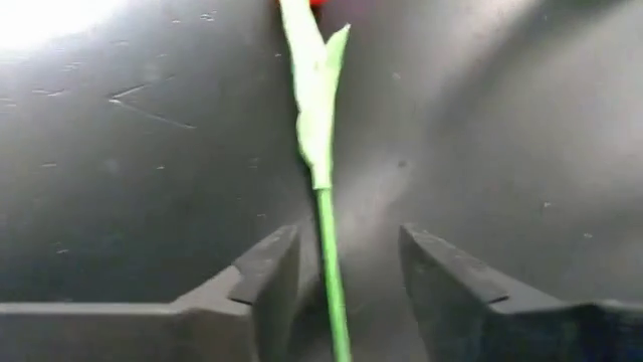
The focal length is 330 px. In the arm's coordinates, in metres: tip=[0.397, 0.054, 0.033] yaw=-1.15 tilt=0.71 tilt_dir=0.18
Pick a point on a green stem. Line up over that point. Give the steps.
Green stem: pixel (325, 194)
Where the gripper would land: (334, 251)
Offset right in the image ≈ -0.005 m
Offset up in the image ≈ 0.024 m
Image right, in the arm's axes = (cos(yaw), sin(yaw)) = (cos(-1.15), sin(-1.15)) = (0.408, -0.913)
Image up, in the arm's axes = (-sin(yaw), cos(yaw)) = (0.913, 0.408)
Move = offset right · image right + offset up · image up = -0.005 · (0.408, -0.913) + 0.024 · (0.913, 0.408) = (0.020, 0.014) m
Goal = tip + move = (0.397, 0.054) + (0.020, 0.014) = (0.417, 0.068) m
Distance to move = √(0.020² + 0.014²) = 0.024 m
Lined up to begin with (within 0.02 m)? 0.024 ≥ 0.02, so no
